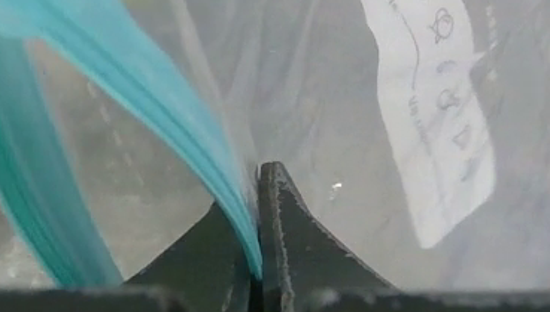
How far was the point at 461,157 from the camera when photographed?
337 millimetres

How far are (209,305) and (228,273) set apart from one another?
0.038 ft

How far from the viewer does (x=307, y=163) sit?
1.088 ft

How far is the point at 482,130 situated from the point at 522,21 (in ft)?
0.194

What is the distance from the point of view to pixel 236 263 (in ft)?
0.293

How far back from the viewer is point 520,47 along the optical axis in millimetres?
328

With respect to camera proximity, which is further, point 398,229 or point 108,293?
point 398,229

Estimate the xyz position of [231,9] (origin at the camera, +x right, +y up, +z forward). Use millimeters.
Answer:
(-21, 73, 315)

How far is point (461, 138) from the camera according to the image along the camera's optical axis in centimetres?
33.5

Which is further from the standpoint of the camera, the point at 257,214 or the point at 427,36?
the point at 427,36

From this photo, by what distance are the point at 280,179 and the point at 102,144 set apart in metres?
0.213

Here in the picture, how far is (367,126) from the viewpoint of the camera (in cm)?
33.0

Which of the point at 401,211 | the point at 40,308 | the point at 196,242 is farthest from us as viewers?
the point at 401,211

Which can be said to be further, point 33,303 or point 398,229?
point 398,229

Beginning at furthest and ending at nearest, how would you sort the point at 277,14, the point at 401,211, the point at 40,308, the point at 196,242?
the point at 401,211, the point at 277,14, the point at 196,242, the point at 40,308

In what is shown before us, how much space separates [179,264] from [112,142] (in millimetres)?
249

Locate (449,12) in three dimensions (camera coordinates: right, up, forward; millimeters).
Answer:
(88, 72, 321)

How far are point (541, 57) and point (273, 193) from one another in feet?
0.839

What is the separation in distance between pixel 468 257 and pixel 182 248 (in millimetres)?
283

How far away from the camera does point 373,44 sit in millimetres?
322

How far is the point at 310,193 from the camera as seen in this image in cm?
33.4

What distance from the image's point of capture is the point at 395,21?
320 mm

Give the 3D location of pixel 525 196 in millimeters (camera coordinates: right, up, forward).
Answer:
(133, -21, 345)
